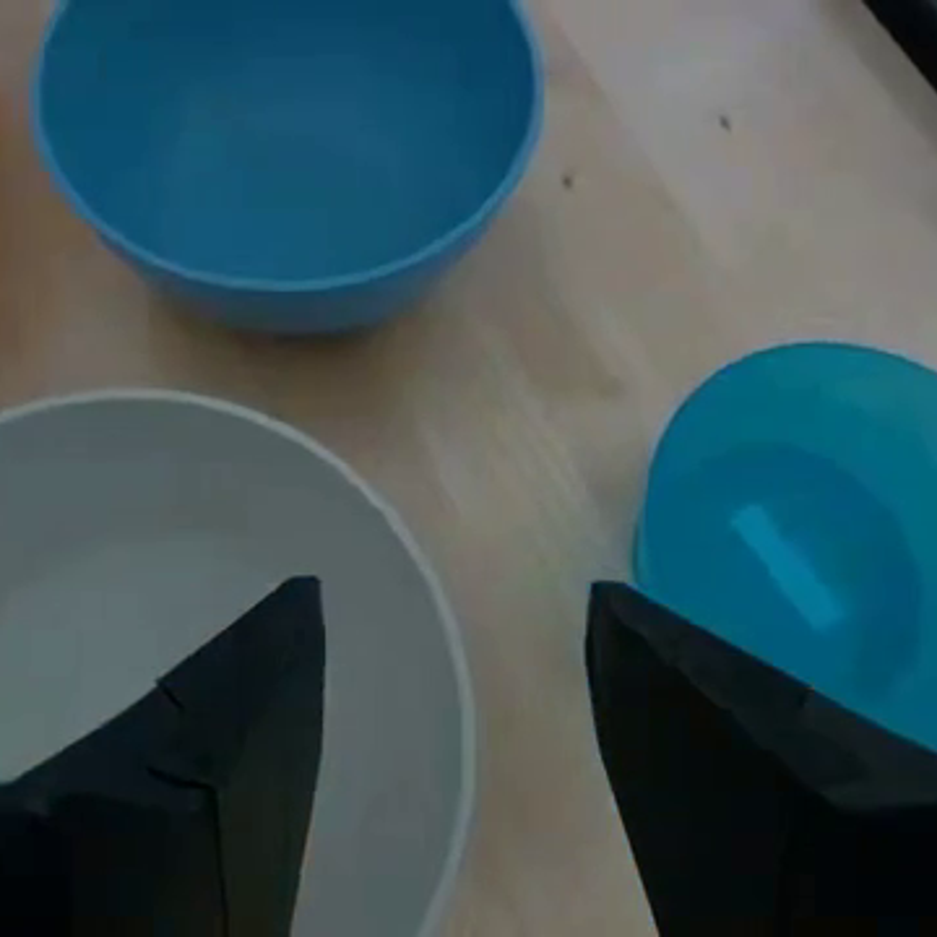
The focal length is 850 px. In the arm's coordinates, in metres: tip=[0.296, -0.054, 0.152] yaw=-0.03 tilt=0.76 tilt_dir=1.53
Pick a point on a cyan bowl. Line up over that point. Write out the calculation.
Cyan bowl: at (290, 139)
Going straight down, the gripper lands at: (396, 729)
Gap right in the picture ≈ -0.036 m
Gap up in the picture ≈ 0.206 m
Picture right, in the arm's axes = (cos(yaw), sin(yaw)) = (cos(-0.03), sin(-0.03)) = (1.000, -0.030)
Picture up, in the arm's axes = (-sin(yaw), cos(yaw)) = (0.030, 1.000)
Move = gap right × picture right + gap up × picture up = -0.036 × (1.000, -0.030) + 0.206 × (0.030, 1.000) = (-0.030, 0.207) m
New position = tip + move = (0.296, -0.054) + (-0.030, 0.207) = (0.266, 0.153) m
Length of the move = √((-0.030)² + 0.207²) = 0.209 m
Already lined up (within 0.02 m)? 0.209 ≥ 0.02, so no
